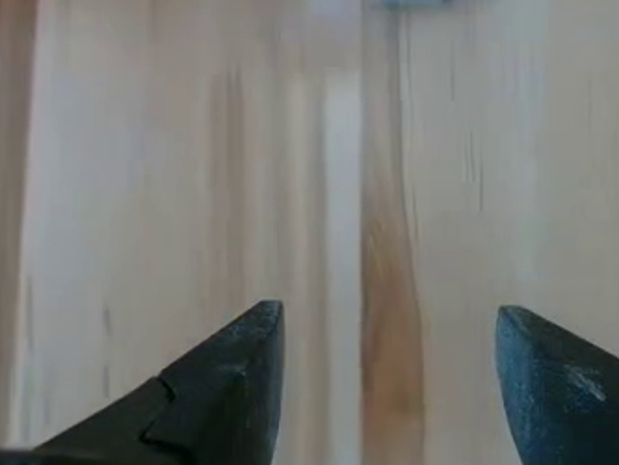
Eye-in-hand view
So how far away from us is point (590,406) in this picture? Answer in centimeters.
7.5
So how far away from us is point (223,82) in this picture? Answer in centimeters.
16.0
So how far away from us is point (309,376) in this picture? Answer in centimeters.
14.9
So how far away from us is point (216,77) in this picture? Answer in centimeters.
16.1
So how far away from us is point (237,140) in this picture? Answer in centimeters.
15.8
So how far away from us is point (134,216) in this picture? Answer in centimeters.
15.8
